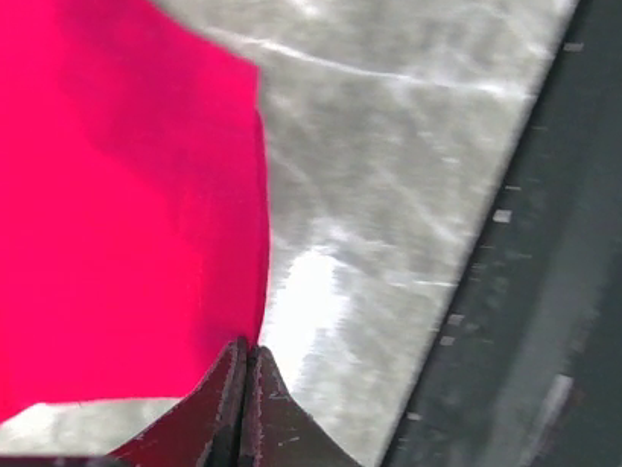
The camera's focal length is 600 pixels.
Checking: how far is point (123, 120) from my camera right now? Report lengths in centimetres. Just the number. 24.3
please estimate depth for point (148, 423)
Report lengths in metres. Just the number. 0.267
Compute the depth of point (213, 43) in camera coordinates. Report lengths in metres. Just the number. 0.252
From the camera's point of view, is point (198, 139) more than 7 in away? Yes
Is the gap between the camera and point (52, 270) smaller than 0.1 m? No
